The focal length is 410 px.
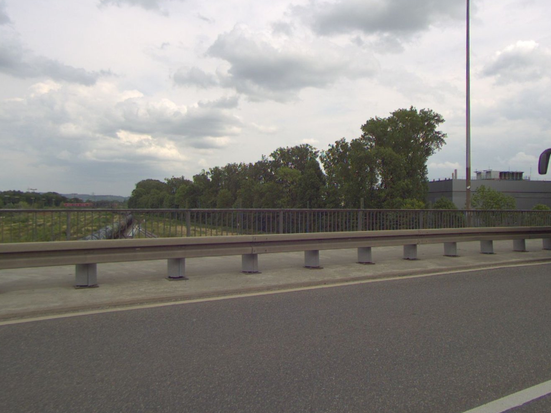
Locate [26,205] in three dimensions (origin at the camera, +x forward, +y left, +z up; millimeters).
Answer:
(7798, 4761, 25)

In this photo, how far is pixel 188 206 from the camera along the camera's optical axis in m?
9.46

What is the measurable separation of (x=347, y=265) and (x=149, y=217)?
4406 mm

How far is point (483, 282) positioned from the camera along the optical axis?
6.90m

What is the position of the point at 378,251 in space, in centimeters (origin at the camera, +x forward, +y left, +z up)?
(965, -239, -99)

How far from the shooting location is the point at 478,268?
27.1 ft

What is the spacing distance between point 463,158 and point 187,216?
10.2 metres

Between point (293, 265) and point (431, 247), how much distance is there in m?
4.76

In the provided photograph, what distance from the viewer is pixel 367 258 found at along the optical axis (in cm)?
840

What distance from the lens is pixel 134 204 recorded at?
8766 mm

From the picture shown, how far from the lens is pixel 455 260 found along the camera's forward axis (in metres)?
8.82

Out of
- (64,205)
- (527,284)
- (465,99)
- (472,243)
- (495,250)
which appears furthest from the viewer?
(465,99)

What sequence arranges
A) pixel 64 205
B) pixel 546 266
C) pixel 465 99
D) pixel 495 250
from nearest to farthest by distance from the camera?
pixel 64 205, pixel 546 266, pixel 495 250, pixel 465 99

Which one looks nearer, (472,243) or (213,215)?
(213,215)

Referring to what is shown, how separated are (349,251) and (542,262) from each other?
13.7 feet

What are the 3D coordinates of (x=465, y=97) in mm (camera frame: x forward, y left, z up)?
(14541, -6663, 3687)

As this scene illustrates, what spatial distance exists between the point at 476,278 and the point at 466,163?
845 centimetres

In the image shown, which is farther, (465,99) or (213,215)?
(465,99)

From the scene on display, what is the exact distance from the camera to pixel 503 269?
818 centimetres

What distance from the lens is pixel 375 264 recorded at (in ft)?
26.1

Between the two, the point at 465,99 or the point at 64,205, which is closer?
the point at 64,205

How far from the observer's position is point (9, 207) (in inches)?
302

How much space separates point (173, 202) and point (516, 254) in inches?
315
